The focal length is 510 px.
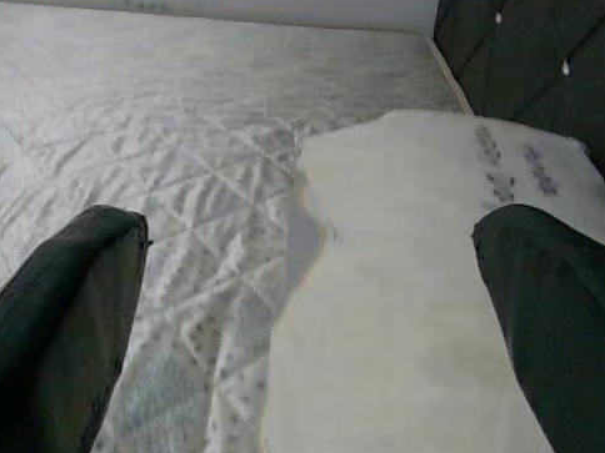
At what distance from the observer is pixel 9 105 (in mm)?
796

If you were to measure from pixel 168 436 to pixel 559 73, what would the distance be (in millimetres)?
584

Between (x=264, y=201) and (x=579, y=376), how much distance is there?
580mm

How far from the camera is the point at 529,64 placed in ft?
2.27

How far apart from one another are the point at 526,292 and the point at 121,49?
1089 mm

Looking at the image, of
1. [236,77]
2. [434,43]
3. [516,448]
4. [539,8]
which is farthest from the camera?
[434,43]

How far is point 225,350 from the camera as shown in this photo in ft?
1.54

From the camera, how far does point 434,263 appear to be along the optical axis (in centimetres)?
34.8

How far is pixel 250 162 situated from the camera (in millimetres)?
714

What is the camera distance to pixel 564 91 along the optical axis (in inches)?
23.79

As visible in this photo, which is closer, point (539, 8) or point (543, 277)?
point (543, 277)

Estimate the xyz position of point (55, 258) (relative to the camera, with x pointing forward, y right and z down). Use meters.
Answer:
(0.070, -0.035, 0.005)

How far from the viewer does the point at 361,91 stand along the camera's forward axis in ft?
3.04

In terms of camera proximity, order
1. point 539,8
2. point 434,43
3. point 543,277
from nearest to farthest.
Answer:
point 543,277 < point 539,8 < point 434,43

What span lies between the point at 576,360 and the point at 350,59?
1045 millimetres

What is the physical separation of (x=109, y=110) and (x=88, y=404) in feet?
2.67

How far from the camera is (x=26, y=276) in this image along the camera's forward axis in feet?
0.22

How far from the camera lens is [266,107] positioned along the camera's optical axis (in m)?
0.85

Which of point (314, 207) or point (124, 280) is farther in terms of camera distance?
point (314, 207)

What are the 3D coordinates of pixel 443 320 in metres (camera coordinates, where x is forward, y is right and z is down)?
(0.313, 0.084, 0.056)

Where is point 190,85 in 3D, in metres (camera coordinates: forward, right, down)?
(0.903, -0.205, -0.259)

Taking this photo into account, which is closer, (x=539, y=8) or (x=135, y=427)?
(x=135, y=427)

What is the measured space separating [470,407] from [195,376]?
9.97 inches
